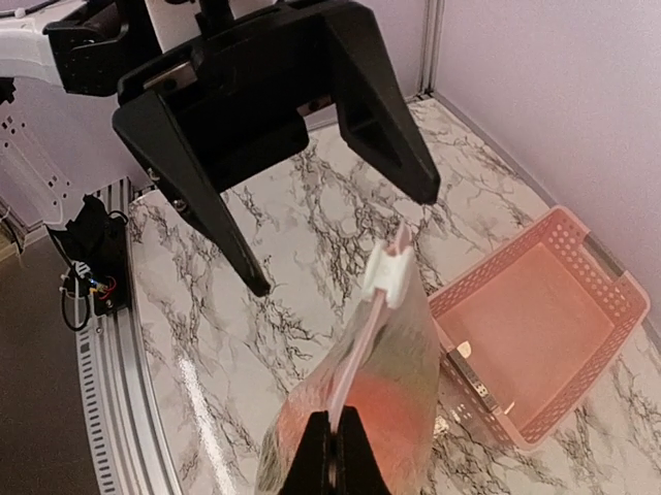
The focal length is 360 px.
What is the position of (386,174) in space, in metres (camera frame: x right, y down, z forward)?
(0.024, -0.027, 0.133)

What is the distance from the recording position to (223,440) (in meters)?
0.38

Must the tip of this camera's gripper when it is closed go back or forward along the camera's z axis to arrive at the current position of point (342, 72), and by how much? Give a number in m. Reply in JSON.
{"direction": "forward", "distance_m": 0.031}

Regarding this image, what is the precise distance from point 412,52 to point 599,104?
455 millimetres

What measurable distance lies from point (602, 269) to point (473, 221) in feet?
0.74

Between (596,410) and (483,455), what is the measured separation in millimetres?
478

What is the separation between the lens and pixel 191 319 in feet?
1.58

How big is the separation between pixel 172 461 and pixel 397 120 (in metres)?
0.11

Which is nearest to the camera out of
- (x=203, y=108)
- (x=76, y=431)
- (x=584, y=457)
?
(x=203, y=108)

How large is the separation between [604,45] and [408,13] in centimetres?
43.5

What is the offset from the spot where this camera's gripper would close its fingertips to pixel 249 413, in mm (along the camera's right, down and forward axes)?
(-93, 157, 308)

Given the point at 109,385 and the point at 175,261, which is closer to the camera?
the point at 109,385

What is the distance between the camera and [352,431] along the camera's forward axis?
0.08m

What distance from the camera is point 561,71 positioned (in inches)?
17.55

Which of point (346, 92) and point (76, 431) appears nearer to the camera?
point (346, 92)

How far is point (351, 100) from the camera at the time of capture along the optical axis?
0.454 ft

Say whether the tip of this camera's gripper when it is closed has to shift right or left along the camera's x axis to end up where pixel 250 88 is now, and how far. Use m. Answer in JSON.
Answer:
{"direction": "left", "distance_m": 0.032}

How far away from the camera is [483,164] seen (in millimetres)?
616

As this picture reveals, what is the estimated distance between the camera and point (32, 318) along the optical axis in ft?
1.61

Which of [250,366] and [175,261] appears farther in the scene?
[175,261]

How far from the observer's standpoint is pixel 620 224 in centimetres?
44.2

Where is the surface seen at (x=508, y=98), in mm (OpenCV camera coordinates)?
(362, -285, 589)

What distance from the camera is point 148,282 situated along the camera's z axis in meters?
0.52

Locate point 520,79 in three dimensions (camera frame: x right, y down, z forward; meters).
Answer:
(0.364, -0.305, 0.540)

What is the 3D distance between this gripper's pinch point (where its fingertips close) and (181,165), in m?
0.09

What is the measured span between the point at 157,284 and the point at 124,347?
0.372 feet

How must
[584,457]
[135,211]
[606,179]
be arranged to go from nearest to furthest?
1. [584,457]
2. [606,179]
3. [135,211]
